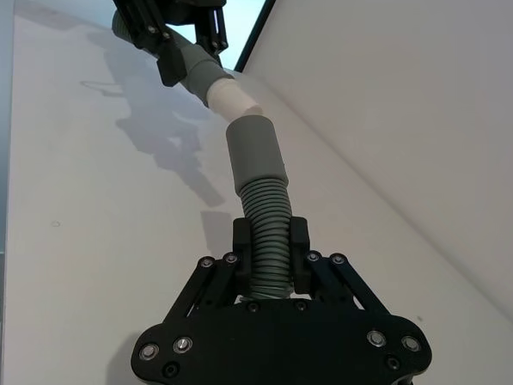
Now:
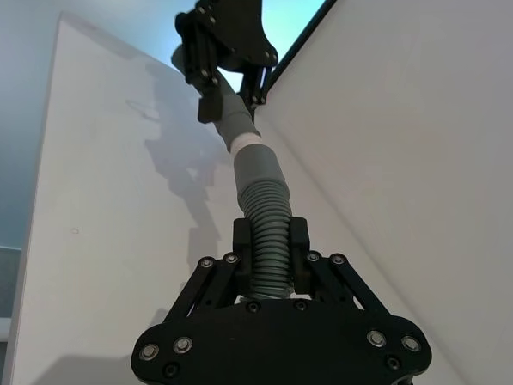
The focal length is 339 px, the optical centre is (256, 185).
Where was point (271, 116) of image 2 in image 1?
[258, 73]
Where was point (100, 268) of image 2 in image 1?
[88, 260]
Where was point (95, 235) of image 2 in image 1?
[78, 227]
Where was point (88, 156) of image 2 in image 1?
[60, 147]
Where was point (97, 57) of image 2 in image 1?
[56, 42]
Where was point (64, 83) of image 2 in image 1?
[24, 76]
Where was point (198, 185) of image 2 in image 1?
[186, 155]
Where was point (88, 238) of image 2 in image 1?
[70, 232]
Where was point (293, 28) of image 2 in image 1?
out of view
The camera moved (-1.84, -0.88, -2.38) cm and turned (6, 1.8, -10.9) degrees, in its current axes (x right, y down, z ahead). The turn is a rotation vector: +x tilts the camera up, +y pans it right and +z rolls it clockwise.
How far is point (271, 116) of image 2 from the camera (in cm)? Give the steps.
Match in image 1: (258, 73)
Lens distortion: small
With the camera's turn undone = (258, 73) rotated by (-6, -1.8, 10.9) degrees = (265, 112)
Disparity in x = 265 − 271 = -6 px, too small to triangulate
Depth ≈ 107.6 cm
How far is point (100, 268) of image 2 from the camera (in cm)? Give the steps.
Match in image 1: (88, 260)
Lens distortion: small
With the camera's turn undone = (88, 260) rotated by (-6, -1.8, 10.9) degrees = (55, 264)
Disparity in x = 55 − 100 = -45 px
Pixels from centre = 55 − 256 = -201 px
Depth = (focal length × move right − pixels from centre × move ahead) ÷ disparity = (339 × (-1.84) − (-201) × (-2.38)) ÷ (-45) = (-623.76 − 478.38) ÷ (-45) = -1102.14 ÷ (-45) = 24.5 cm
